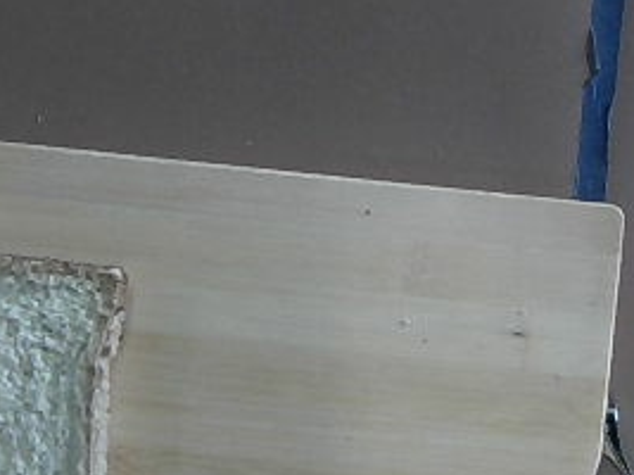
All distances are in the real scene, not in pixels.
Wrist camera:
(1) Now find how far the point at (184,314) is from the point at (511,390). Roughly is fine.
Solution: 109 millimetres.
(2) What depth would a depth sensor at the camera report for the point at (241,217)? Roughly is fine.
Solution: 362 millimetres.
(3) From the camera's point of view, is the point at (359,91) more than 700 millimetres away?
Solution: No.
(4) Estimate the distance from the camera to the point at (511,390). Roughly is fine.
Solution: 351 millimetres.
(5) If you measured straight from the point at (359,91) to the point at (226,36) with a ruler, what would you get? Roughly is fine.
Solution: 48 millimetres.
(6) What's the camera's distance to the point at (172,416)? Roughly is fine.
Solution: 366 millimetres.
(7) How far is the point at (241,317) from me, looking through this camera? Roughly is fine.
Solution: 362 millimetres.
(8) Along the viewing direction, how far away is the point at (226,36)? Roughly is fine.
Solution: 371 millimetres.
